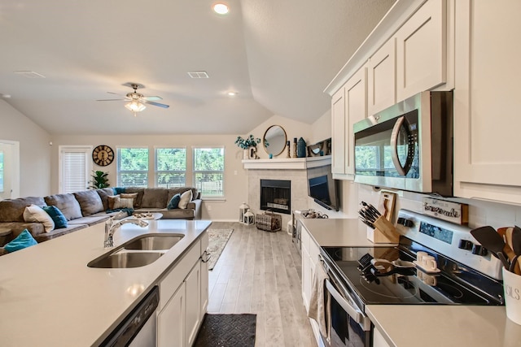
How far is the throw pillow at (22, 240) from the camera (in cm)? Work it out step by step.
Endpoints: (5, 252), (30, 232)
True span ≈ 23.8 cm
Span in the image = √((30 - 5)² + (252 - 232)²) = 32 px
Focal length ≈ 240 px
Distance from the camera = focal length × true span / span in the image = 240 × 23.8 / 32 = 178.5 cm
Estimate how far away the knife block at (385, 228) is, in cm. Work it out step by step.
Endpoints: (367, 232), (399, 232)
True span ≈ 22.6 cm
Span in the image = 399 - 367 = 32 px
Distance from the camera = focal length × true span / span in the image = 240 × 22.6 / 32 = 169.5 cm
